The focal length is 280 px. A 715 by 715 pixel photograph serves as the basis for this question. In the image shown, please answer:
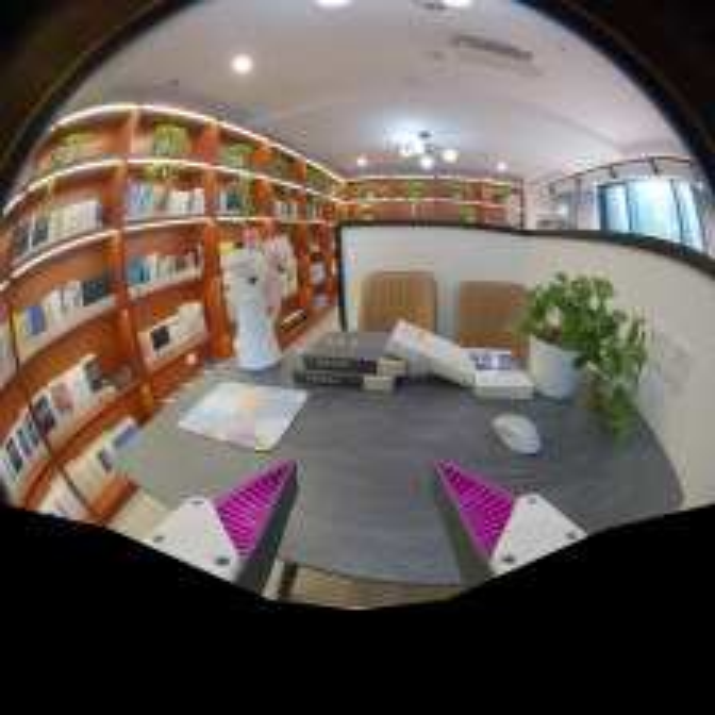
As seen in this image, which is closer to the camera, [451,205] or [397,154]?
[397,154]

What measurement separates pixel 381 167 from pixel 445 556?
5.060m

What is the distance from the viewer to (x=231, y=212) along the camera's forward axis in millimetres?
1933

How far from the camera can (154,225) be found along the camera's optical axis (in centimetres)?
120.1

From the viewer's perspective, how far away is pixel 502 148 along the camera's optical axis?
228.2 centimetres

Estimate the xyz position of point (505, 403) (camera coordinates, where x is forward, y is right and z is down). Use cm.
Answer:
(52.7, 31.2, 10.0)

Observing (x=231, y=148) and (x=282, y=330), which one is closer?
(x=231, y=148)

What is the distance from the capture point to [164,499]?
0.311 m

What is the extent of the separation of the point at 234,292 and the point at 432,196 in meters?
4.584

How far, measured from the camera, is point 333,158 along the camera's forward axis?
324.7cm

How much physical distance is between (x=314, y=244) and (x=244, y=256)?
335.2 cm

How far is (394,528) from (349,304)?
1491 millimetres

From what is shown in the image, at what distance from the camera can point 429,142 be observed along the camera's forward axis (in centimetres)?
251.5

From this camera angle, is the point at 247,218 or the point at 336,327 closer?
the point at 247,218

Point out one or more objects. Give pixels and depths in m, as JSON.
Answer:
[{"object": "grey worktop", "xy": [352, 474], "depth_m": 0.392}, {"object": "leafy green potted plant", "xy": [585, 330], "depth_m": 0.388}]

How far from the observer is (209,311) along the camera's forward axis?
6.263 feet

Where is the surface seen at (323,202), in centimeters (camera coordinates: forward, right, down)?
(364.4, -50.3, -226.0)

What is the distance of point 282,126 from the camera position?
1905 mm
